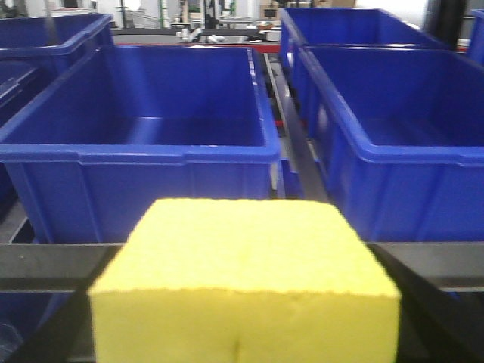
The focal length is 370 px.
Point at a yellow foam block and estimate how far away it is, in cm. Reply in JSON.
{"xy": [242, 265], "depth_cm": 7.9}
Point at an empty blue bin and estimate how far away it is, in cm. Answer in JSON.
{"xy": [144, 155], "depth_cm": 44.6}
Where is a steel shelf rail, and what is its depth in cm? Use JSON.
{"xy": [45, 265], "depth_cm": 53.6}
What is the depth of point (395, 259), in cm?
10.3
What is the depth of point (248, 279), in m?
0.075
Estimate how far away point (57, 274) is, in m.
0.541
